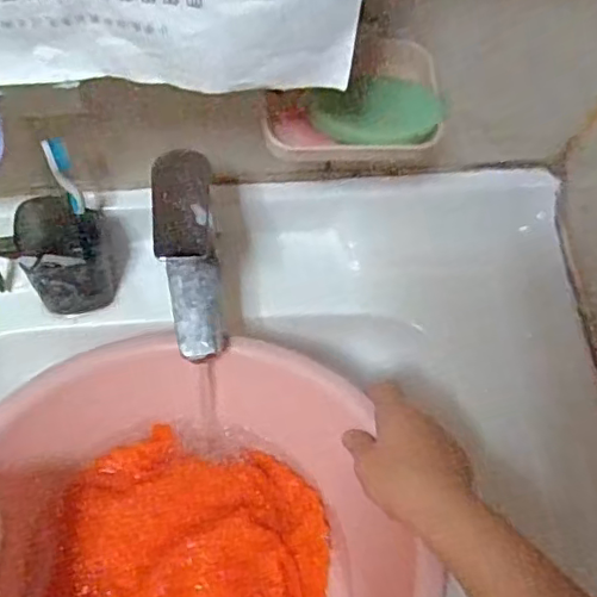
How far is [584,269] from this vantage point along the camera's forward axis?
639 millimetres

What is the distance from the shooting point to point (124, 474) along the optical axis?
0.55 metres

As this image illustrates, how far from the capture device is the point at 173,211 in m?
0.47

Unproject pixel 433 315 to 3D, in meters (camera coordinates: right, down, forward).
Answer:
(0.125, 0.019, 0.671)

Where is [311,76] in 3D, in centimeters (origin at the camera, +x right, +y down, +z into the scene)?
(0.4, -10.8, 35.0)

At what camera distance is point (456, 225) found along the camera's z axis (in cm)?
67.3

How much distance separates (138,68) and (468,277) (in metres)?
0.41

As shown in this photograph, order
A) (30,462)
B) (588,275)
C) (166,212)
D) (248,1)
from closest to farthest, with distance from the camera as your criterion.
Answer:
(248,1) < (166,212) < (30,462) < (588,275)

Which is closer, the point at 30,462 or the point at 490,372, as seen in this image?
the point at 30,462

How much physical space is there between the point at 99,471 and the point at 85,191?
0.841ft

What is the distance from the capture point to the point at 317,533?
547 mm

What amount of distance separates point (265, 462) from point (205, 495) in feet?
0.20

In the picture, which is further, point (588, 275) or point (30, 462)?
point (588, 275)

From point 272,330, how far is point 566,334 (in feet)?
0.85

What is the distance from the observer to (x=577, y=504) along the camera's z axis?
58.0 cm

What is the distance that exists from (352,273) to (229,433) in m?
0.21

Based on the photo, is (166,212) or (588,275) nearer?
(166,212)

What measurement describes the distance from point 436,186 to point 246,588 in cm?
40.7

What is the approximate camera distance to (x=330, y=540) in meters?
0.55

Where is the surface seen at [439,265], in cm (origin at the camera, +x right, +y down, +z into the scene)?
(13.0, -2.9, 67.5)

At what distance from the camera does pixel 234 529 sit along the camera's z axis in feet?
1.76

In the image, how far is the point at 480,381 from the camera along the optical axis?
650mm

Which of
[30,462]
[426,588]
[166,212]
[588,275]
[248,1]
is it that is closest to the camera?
[248,1]
